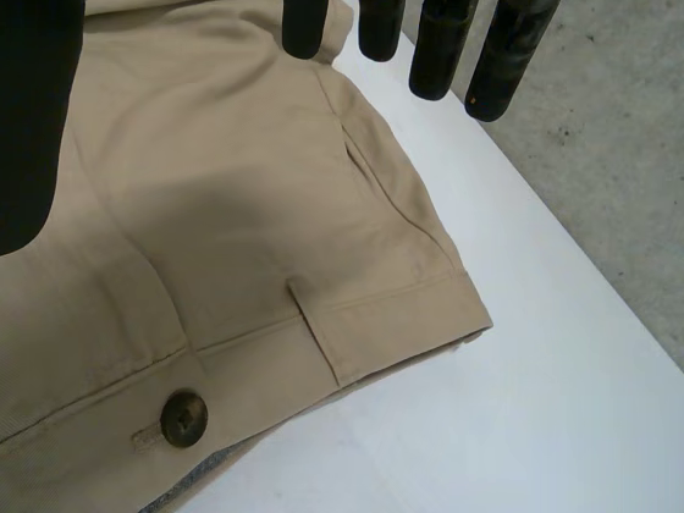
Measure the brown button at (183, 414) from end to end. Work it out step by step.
Physical size ≈ 2.1 cm
Endpoints: (183, 391), (183, 447)
Apparent size = 447 - 391 = 56 px
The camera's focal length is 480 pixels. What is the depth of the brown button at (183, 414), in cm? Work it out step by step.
Distance from the camera = focal length * physical size / apparent size = 480 * 2.1 / 56 = 18.0 cm
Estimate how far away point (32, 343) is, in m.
0.177
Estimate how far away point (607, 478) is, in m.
0.356
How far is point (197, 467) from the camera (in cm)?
18.4
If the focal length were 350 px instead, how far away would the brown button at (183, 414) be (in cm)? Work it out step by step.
Distance from the camera = focal length * physical size / apparent size = 350 * 2.1 / 56 = 13.1 cm
